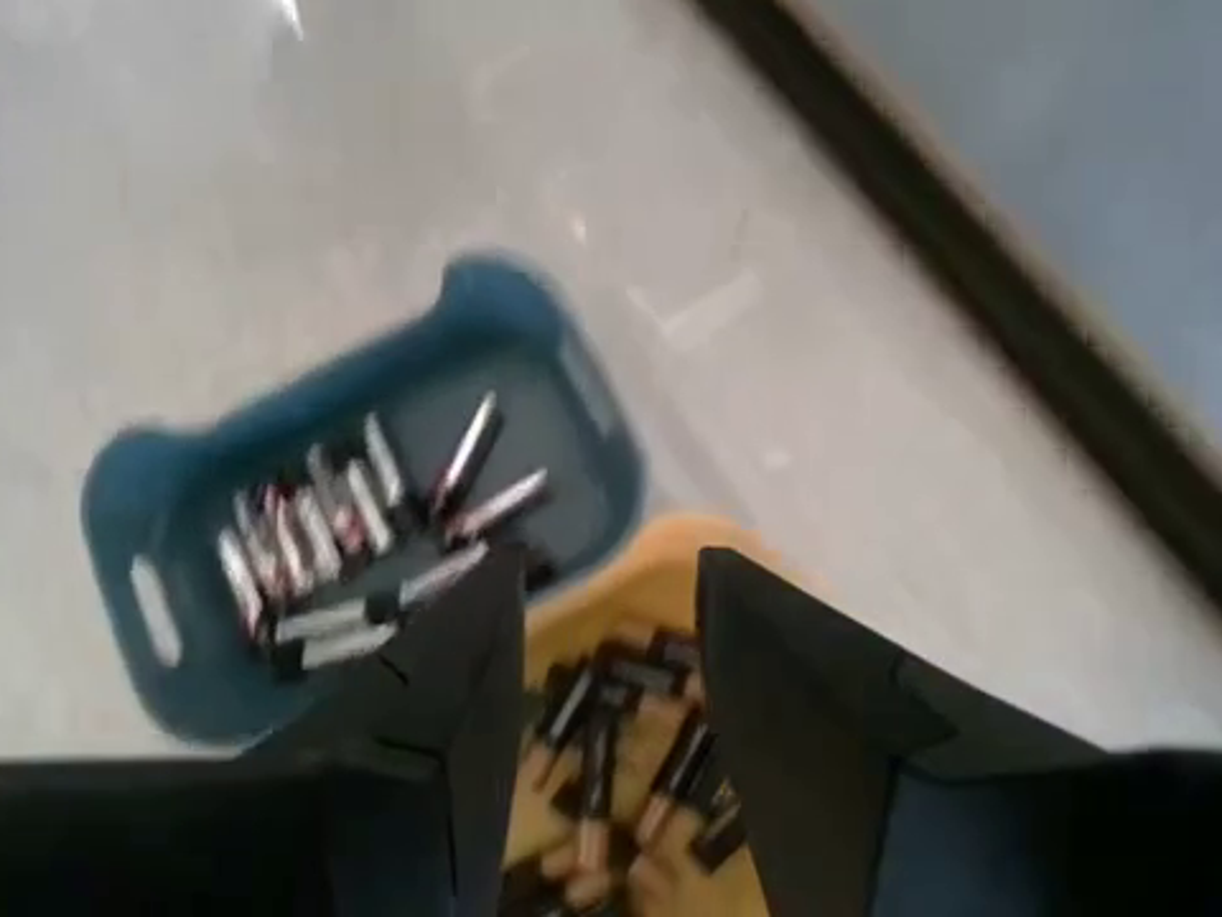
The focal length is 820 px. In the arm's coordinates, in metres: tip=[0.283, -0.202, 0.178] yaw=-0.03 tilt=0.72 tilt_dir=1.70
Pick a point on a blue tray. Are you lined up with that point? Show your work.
Blue tray: at (495, 340)
Going straight down, the gripper lands at: (634, 691)
Offset right in the picture ≈ -0.044 m
Offset up in the picture ≈ 0.117 m
Picture right, in the arm's axes = (cos(yaw), sin(yaw)) = (cos(-0.03), sin(-0.03)) = (1.000, -0.030)
Picture up, in the arm's axes = (-sin(yaw), cos(yaw)) = (0.030, 1.000)
Move = offset right × picture right + offset up × picture up = -0.044 × (1.000, -0.030) + 0.117 × (0.030, 1.000) = (-0.040, 0.118) m
Target = tip + move = (0.283, -0.202) + (-0.040, 0.118) = (0.243, -0.084) m
Distance to move = √((-0.040)² + 0.118²) = 0.125 m
Lined up (within 0.02 m)? 0.125 ≥ 0.02, so no
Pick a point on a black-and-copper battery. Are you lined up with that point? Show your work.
Black-and-copper battery: at (472, 449)
Going straight down, the gripper lands at: (634, 691)
Offset right in the picture ≈ -0.052 m
Offset up in the picture ≈ 0.080 m
Picture right, in the arm's axes = (cos(yaw), sin(yaw)) = (cos(-0.03), sin(-0.03)) = (1.000, -0.030)
Picture up, in the arm's axes = (-sin(yaw), cos(yaw)) = (0.030, 1.000)
Move = offset right × picture right + offset up × picture up = -0.052 × (1.000, -0.030) + 0.080 × (0.030, 1.000) = (-0.050, 0.082) m
Target = tip + move = (0.283, -0.202) + (-0.050, 0.082) = (0.233, -0.120) m
Distance to move = √((-0.050)² + 0.082²) = 0.096 m
Lined up (within 0.02 m)? 0.096 ≥ 0.02, so no
